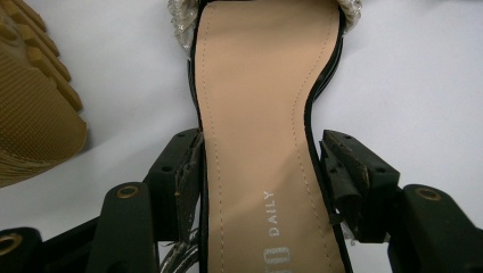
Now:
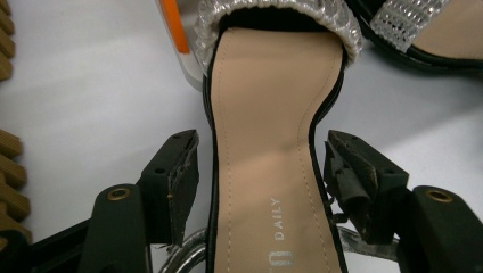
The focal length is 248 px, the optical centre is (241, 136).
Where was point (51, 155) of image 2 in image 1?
[74, 29]
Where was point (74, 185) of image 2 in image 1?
[104, 53]
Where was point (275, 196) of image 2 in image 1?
moved
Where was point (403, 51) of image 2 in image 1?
out of view
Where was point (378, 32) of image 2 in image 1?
out of view
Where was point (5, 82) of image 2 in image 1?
out of view
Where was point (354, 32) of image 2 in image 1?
out of view
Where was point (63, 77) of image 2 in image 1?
out of view
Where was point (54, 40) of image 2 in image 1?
out of view
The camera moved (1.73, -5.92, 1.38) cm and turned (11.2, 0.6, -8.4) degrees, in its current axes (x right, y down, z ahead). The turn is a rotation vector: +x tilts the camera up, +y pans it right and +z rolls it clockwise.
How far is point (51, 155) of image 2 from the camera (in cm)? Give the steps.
In image 1: (74, 29)
Lens distortion: small
With the camera's turn undone = (74, 29) rotated by (-11.2, -0.6, 8.4) degrees = (95, 61)
Parallax in y = 61 - 155 = -94 px
Pixels from centre = 61 - 136 = -75 px
Depth = (focal length * move down - pixels from centre * move ahead) / parallax = (248 * (-5.92) - (-75) * 1.38) / (-94) = (-1468.16 - (-103.5)) / (-94) = -1364.66 / (-94) = 14.5 cm
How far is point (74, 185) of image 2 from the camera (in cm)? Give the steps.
In image 1: (104, 53)
Lens distortion: small
With the camera's turn undone = (104, 53) rotated by (-11.2, -0.6, 8.4) degrees = (117, 86)
Parallax in y = 86 - 185 = -99 px
Pixels from centre = 86 - 136 = -50 px
Depth = (focal length * move down - pixels from centre * move ahead) / parallax = (248 * (-5.92) - (-50) * 1.38) / (-99) = (-1468.16 - (-69)) / (-99) = -1399.16 / (-99) = 14.1 cm
